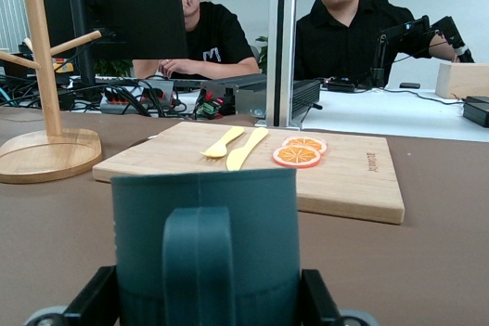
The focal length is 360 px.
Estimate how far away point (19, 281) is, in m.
0.244
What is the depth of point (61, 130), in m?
0.566
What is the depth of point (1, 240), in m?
0.294
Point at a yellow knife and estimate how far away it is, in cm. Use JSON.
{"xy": [236, 158], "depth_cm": 42.4}
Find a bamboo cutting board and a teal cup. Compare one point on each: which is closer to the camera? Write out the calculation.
Bamboo cutting board: at (353, 184), depth ≈ 36.1 cm
Teal cup: at (207, 242), depth ≈ 10.4 cm
Depths: 10.4 < 36.1
Closer to the camera: teal cup
